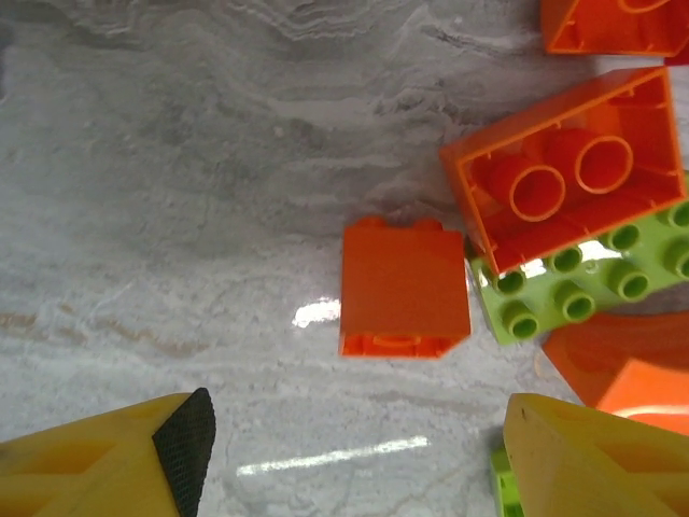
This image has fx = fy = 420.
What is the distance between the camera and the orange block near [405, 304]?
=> 4.2 in
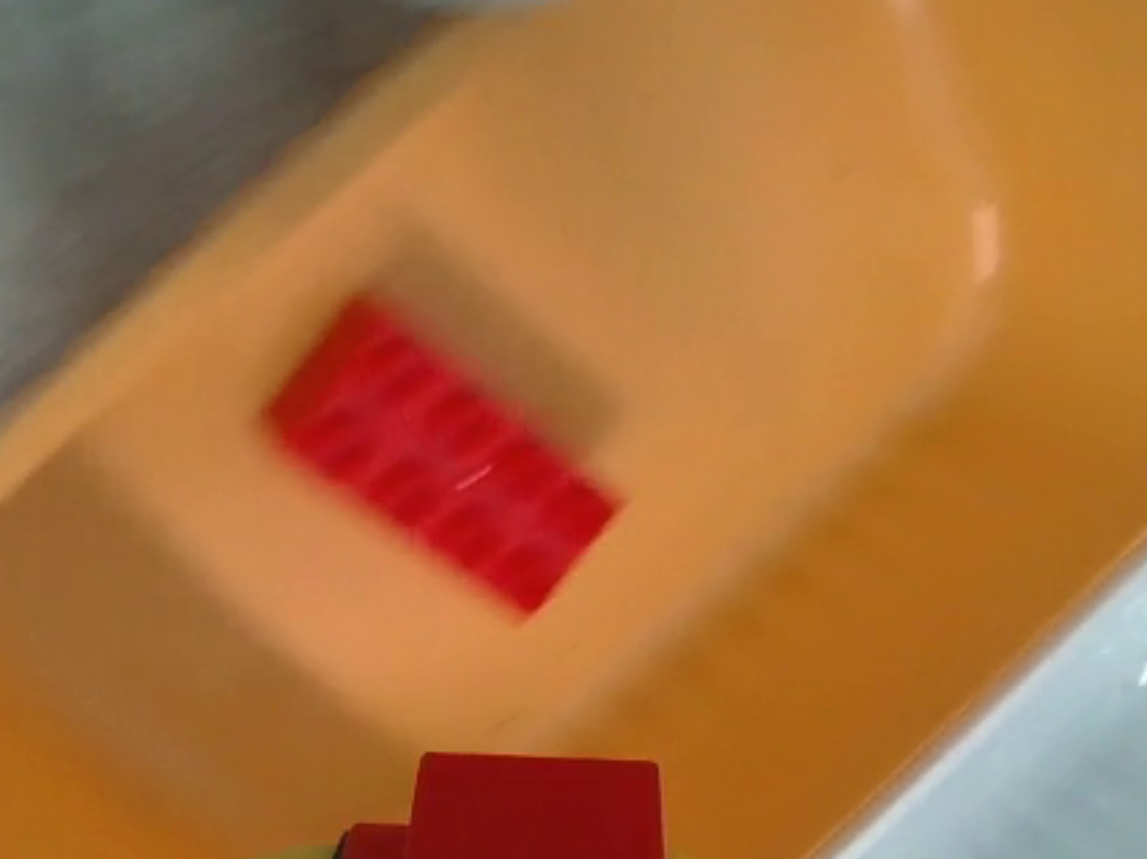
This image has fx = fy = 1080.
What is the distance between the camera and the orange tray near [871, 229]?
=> 9.2 in
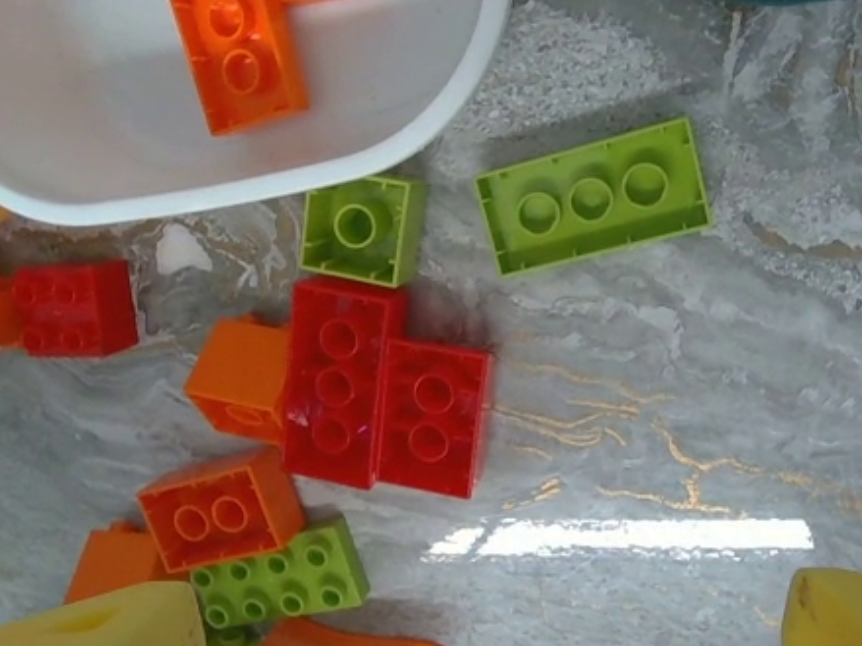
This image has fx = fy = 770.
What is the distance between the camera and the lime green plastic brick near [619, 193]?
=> 8.8 in
